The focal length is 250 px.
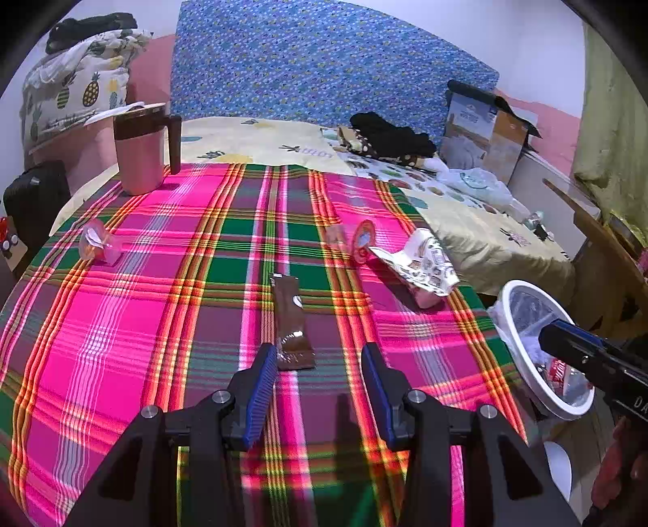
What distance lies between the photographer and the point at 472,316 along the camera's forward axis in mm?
237

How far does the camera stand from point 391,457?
0.412 ft

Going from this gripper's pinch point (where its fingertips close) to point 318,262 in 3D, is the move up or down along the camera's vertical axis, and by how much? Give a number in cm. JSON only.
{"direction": "up", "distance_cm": 5.7}

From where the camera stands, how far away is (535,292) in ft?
1.027

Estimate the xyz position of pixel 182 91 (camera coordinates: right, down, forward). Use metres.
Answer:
(-0.764, -1.059, 0.902)

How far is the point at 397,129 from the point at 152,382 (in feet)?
4.006

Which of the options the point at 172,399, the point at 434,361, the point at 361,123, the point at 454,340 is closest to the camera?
the point at 172,399

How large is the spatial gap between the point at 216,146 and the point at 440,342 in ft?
2.909

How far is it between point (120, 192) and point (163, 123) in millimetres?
140

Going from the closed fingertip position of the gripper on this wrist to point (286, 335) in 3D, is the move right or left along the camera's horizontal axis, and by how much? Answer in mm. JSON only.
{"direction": "left", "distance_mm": 24}

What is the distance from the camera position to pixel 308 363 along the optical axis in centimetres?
16.5

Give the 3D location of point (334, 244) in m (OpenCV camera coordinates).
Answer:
(0.015, -0.045, 0.276)

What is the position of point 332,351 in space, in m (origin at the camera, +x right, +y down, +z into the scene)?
(0.008, 0.049, 0.179)

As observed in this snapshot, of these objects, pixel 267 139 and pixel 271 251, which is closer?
pixel 271 251

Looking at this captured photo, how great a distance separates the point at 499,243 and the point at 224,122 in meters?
1.292

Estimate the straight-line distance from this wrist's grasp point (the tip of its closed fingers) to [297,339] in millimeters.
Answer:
44

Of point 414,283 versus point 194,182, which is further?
point 194,182

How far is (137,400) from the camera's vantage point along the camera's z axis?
116mm

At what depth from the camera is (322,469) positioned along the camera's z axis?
116 millimetres

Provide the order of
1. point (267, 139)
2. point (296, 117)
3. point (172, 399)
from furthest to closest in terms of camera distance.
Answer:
point (296, 117) > point (267, 139) > point (172, 399)

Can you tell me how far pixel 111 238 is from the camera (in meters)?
0.184

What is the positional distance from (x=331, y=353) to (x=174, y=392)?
114mm

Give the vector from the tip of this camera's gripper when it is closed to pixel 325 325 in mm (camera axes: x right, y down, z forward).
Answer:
(3, -2, 64)

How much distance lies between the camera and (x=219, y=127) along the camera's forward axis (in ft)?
3.039

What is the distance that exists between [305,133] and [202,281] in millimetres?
1123

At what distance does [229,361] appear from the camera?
15.6 cm

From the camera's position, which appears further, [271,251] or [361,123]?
[361,123]
